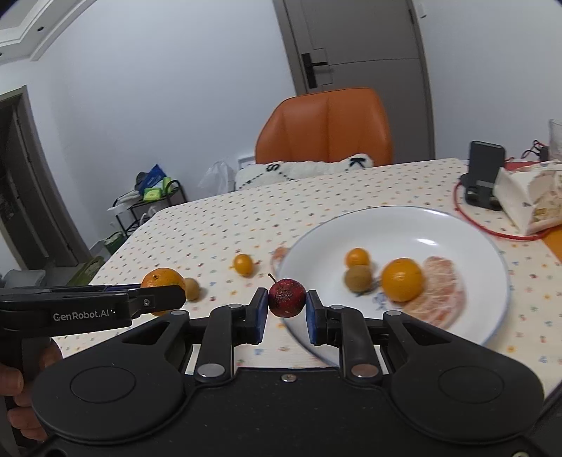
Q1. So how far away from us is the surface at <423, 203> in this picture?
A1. Approximately 35.0 cm

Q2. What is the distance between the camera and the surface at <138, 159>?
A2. Approximately 181.6 cm

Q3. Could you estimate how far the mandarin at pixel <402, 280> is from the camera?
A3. Approximately 19.4 cm

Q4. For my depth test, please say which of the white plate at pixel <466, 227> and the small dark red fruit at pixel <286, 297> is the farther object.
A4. The white plate

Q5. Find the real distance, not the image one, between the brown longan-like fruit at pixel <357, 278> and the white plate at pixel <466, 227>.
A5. Approximately 12.6 cm

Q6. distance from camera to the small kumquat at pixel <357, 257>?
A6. Approximately 24.6 cm

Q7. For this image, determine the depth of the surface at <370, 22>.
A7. Approximately 118.5 cm

